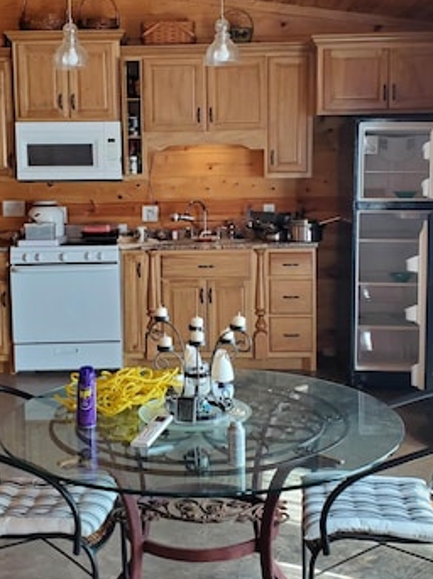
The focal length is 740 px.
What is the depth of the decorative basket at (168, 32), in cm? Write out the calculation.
Edge pixels: (141, 35), (195, 33)
Physical size ≈ 38.7 cm
Size in the image = √((195 - 141)² + (35 - 33)²) = 54 px
Depth = focal length · physical size / size in the image = 740 · 38.7 / 54 = 530.3 cm
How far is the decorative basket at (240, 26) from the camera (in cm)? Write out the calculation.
Edge pixels: (238, 8), (238, 44)
Physical size ≈ 25.7 cm
Size in the image = 44 - 8 = 36 px
Depth = focal length · physical size / size in the image = 740 · 25.7 / 36 = 528.3 cm
